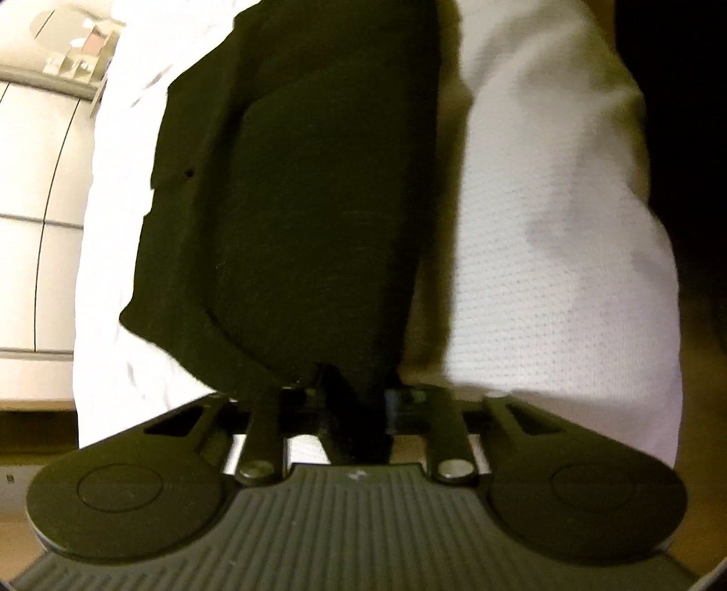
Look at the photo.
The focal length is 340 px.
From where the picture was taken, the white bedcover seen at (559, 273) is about 112 mm away.
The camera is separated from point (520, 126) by 124 mm.
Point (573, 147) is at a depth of 108 mm.
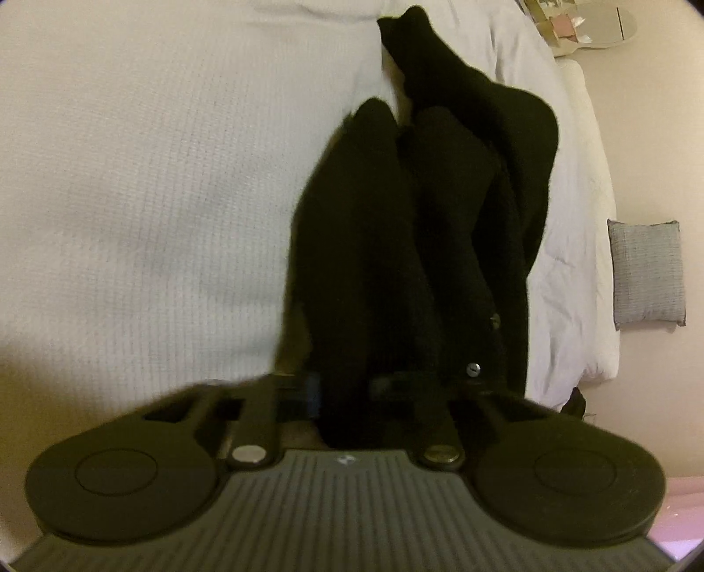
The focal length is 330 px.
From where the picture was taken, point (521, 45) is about 501 mm away.
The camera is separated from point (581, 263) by 792 mm.
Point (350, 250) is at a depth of 163 mm.
